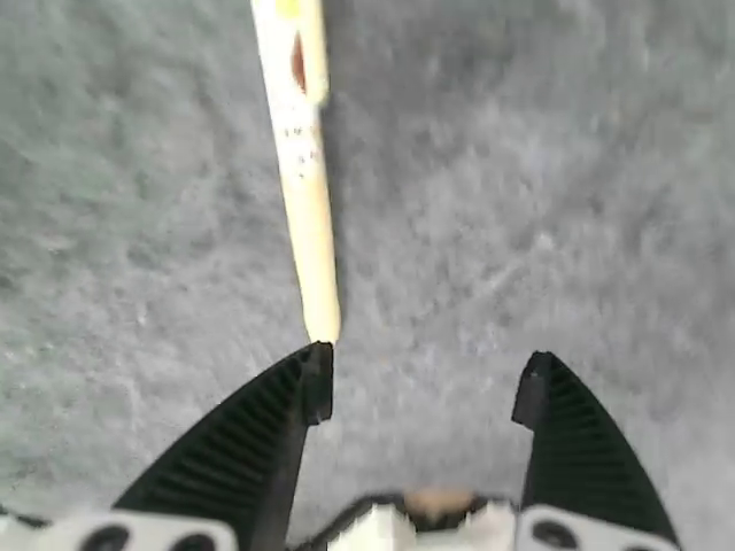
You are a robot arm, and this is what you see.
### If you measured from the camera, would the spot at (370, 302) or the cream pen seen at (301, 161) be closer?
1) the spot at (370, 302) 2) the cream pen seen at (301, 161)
2) the cream pen seen at (301, 161)

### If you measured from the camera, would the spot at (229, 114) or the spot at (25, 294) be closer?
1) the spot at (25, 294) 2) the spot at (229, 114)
2) the spot at (229, 114)

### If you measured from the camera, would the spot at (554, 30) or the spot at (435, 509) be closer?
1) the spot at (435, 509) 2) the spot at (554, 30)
2) the spot at (554, 30)

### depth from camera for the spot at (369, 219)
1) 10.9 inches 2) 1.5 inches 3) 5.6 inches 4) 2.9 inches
3) 5.6 inches

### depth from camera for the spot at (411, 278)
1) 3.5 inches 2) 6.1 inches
2) 6.1 inches

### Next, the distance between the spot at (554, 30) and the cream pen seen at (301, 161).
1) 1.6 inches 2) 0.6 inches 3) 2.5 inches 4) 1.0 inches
3) 2.5 inches

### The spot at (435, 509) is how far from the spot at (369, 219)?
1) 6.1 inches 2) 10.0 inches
1) 6.1 inches

